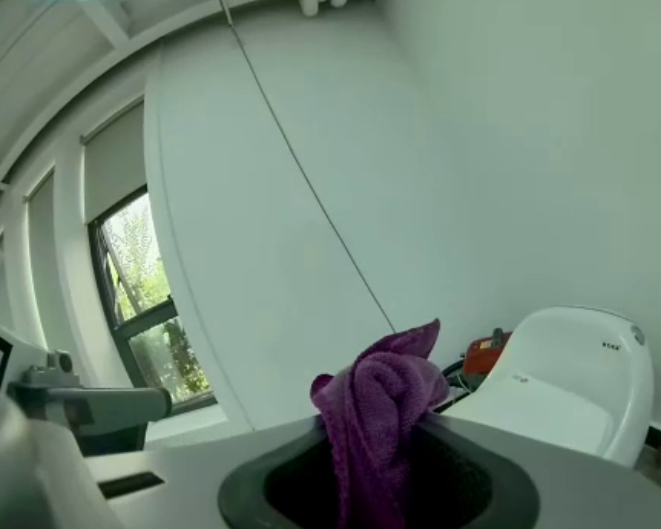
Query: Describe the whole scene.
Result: A wrist or gripper camera looks across a room with pale walls and a window with greenery outside. A purple cloth is bunched up in the foreground, over a dark opening in a grey surface. A white molded seat stands to the right, with something red behind it.
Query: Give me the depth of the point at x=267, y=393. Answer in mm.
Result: 1006 millimeters
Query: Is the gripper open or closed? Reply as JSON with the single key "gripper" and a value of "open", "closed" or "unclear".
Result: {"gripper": "unclear"}
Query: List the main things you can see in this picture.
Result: Purple cloth, white chair, window, blind, wall, red object
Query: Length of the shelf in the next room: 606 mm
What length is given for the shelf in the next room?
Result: The shelf in the next room is given as 606 mm long.
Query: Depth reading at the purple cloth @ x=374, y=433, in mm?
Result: 74 millimeters
